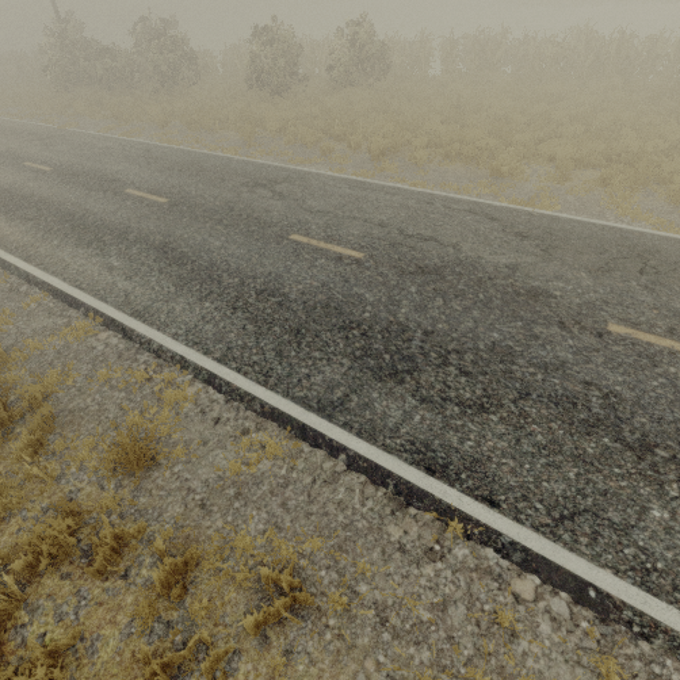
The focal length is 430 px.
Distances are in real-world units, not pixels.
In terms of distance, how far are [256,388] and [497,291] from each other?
4.18 meters

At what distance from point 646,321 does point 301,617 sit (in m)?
6.09

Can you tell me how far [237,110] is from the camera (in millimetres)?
18456

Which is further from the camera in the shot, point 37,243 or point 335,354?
point 37,243

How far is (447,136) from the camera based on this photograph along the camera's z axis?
1349cm

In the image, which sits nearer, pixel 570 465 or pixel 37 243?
pixel 570 465

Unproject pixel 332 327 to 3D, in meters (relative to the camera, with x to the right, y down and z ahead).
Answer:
(-0.14, -0.19, 6.80)

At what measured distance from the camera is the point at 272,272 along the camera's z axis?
26.4 feet

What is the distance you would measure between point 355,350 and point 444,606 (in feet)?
11.1

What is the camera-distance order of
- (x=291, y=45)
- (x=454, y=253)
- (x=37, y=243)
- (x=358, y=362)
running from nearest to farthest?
(x=358, y=362) < (x=454, y=253) < (x=37, y=243) < (x=291, y=45)

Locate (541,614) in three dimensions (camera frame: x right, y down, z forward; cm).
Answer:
(177, 245, 395)

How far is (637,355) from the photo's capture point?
6.06m

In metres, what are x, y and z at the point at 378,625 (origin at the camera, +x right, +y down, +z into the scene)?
(0.34, 2.58, 3.89)

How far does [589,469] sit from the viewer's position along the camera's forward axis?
4831 mm

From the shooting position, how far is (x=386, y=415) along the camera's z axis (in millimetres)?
5490

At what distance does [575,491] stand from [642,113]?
1457 cm

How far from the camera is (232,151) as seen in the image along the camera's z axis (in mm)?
13902

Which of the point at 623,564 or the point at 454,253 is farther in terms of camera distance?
the point at 454,253

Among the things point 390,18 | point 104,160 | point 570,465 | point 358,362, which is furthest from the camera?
point 390,18

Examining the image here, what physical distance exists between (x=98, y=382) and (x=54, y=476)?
1.66 m

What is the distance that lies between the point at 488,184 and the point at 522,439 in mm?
7986

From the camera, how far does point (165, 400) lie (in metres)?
5.91

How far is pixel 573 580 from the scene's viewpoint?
13.4ft
